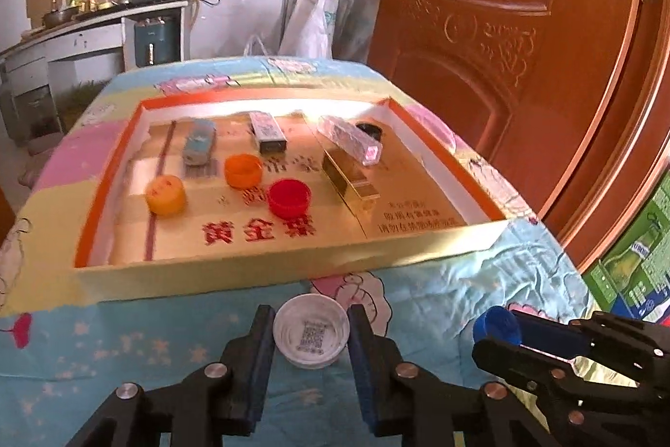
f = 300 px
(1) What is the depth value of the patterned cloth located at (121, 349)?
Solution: 12.8 centimeters
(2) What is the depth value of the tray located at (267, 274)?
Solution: 16.2 centimeters
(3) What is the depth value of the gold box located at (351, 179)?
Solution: 22.1 centimeters
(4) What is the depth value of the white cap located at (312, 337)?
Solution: 11.7 centimeters
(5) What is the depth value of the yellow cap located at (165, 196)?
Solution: 18.8 centimeters
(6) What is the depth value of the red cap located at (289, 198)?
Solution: 21.2 centimeters
